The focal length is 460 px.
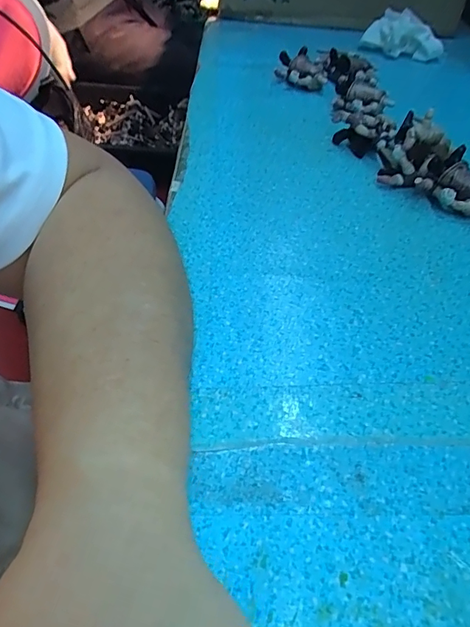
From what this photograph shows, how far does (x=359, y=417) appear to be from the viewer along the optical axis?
0.231 metres

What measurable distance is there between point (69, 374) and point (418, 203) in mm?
312

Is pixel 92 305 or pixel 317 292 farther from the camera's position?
pixel 317 292

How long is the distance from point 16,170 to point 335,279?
0.197 metres

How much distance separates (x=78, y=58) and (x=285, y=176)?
940 millimetres

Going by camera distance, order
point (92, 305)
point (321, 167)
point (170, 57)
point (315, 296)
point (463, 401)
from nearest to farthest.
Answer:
1. point (92, 305)
2. point (463, 401)
3. point (315, 296)
4. point (321, 167)
5. point (170, 57)

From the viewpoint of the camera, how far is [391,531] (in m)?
0.193

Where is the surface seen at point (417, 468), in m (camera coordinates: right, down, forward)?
(0.084, 0.071, 0.211)

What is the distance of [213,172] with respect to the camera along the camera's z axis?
1.294 ft

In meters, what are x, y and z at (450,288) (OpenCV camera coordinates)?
(0.140, -0.016, 0.297)

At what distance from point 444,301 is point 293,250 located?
0.103 m

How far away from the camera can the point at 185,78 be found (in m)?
1.000

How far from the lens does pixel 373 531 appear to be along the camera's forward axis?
19.3 centimetres

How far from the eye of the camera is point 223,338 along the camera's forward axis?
264 millimetres

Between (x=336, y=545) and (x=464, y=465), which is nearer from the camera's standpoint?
(x=336, y=545)

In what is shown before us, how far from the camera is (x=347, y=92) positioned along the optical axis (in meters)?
0.462

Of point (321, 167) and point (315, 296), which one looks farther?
point (321, 167)

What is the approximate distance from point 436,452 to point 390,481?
28 mm

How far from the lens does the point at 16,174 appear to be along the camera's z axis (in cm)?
21.4

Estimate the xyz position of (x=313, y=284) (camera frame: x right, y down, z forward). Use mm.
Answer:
(51, -19, 297)

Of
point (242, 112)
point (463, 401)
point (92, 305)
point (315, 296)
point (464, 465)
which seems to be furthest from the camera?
point (242, 112)

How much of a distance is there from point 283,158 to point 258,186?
0.059m

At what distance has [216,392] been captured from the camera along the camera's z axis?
238 millimetres
